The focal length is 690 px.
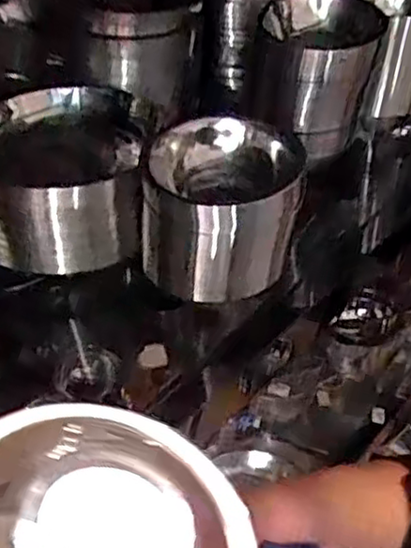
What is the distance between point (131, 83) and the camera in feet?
2.55

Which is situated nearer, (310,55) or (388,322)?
(310,55)

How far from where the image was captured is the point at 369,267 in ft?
4.00

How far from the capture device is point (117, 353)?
3.601ft

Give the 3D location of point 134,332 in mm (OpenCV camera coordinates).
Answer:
(-113, 96, 1086)

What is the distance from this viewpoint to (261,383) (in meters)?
1.06

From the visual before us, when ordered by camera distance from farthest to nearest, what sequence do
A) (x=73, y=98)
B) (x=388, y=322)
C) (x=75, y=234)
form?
1. (x=388, y=322)
2. (x=73, y=98)
3. (x=75, y=234)

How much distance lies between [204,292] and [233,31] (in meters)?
0.42

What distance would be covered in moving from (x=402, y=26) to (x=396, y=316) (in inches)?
19.58

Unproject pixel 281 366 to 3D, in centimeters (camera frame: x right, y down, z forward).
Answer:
(11.7, 14.6, 106.4)

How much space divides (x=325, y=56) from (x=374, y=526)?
484 millimetres

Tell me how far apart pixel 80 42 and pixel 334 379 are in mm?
693

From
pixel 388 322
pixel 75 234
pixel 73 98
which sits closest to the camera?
pixel 75 234

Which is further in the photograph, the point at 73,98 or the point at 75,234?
the point at 73,98

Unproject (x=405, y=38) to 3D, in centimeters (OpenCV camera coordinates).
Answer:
(22.0, -25.5, 80.3)

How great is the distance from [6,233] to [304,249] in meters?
0.69

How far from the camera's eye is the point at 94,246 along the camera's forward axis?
675 millimetres

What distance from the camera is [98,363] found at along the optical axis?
109.7cm

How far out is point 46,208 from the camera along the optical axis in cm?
63.5

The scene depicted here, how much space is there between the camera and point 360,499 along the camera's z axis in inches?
15.16

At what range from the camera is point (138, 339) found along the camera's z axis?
1091 millimetres

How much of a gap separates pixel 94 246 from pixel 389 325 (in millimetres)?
629

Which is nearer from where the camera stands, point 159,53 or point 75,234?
point 75,234
